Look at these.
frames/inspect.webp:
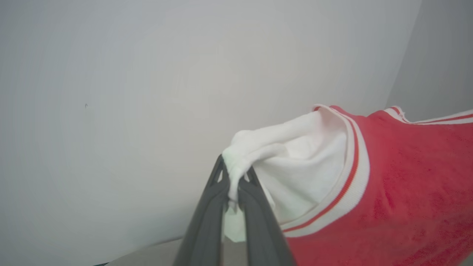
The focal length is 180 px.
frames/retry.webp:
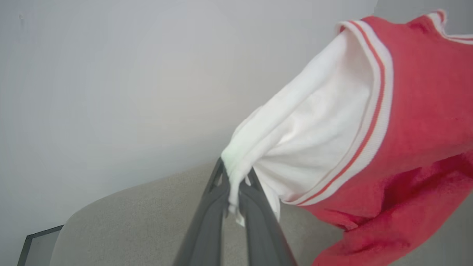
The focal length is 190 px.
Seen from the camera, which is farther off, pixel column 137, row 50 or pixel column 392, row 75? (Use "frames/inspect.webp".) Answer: pixel column 392, row 75
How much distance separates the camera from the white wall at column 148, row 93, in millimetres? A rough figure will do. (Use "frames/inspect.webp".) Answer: 363
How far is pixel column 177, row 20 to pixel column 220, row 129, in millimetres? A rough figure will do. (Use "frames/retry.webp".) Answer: 324
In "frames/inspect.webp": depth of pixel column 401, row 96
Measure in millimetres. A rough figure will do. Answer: 463
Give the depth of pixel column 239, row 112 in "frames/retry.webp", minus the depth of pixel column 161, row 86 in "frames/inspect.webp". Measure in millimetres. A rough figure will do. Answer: 209
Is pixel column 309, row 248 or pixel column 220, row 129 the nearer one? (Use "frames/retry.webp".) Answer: pixel column 309, row 248
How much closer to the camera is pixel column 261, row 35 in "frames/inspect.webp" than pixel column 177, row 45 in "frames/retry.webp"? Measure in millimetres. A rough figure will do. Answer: 55
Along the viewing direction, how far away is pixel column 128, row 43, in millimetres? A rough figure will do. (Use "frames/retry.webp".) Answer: 370
